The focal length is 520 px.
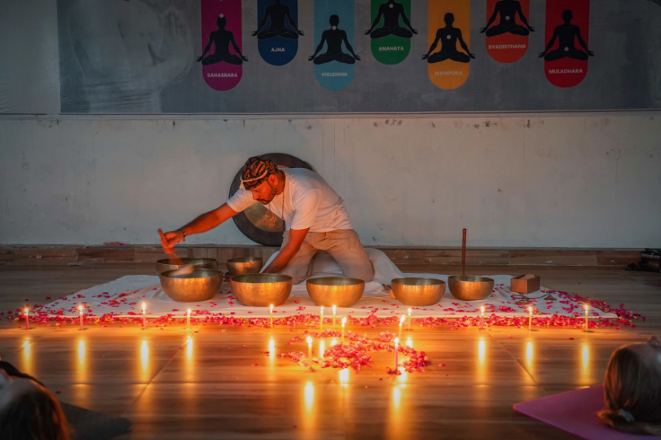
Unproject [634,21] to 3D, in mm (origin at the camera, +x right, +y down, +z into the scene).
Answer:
(2834, -1853, 4887)

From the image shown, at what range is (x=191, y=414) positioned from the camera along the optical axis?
167 centimetres

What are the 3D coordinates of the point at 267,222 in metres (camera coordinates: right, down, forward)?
(-0.62, 0.03, 5.18)

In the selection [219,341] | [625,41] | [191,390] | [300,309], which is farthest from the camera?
[625,41]

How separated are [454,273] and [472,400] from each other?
2.68m

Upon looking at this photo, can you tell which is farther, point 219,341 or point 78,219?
point 78,219

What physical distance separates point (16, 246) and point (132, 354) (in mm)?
3673

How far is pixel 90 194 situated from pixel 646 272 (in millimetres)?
5241

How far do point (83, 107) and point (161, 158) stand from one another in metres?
0.88

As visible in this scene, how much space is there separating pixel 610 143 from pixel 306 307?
370cm

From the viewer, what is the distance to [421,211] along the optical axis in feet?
17.0

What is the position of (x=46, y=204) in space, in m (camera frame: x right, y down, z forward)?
(-2.86, -0.16, 5.27)

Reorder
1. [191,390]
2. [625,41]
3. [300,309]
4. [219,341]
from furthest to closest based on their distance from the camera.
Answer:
[625,41]
[300,309]
[219,341]
[191,390]

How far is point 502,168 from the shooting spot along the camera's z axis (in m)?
5.12

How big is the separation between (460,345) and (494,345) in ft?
0.53

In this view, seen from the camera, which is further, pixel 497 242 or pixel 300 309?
pixel 497 242

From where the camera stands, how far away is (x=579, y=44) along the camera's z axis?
4.91m

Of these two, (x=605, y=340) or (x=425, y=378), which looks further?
(x=605, y=340)

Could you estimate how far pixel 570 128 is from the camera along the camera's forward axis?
5059 millimetres

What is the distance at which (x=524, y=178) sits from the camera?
16.8 ft

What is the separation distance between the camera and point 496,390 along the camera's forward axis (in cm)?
189

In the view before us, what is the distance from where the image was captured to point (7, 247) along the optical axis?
510 centimetres

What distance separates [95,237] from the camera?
529 centimetres
